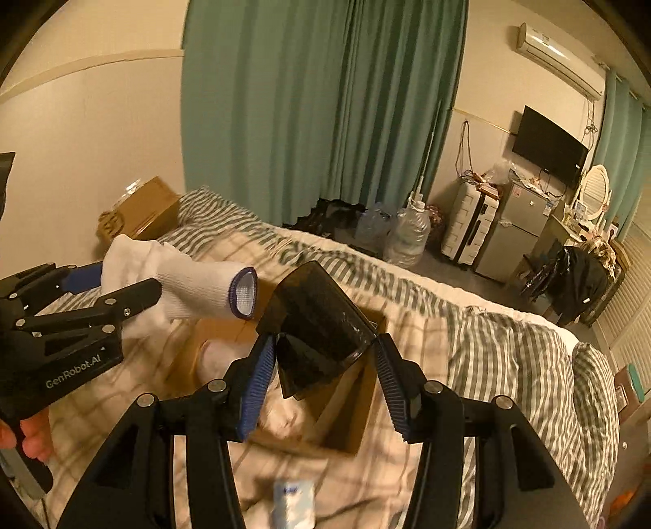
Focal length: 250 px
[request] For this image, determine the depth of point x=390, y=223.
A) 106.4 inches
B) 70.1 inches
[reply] B
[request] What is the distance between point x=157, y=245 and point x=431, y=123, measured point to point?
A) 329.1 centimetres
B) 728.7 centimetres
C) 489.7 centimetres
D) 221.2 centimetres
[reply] D
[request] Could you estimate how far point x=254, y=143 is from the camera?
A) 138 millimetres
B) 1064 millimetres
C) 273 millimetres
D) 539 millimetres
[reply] B
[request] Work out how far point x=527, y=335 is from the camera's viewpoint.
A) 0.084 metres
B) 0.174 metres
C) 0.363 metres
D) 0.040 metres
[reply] C
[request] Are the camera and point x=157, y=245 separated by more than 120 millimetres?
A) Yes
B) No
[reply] A
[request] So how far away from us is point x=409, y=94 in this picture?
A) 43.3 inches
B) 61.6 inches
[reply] B
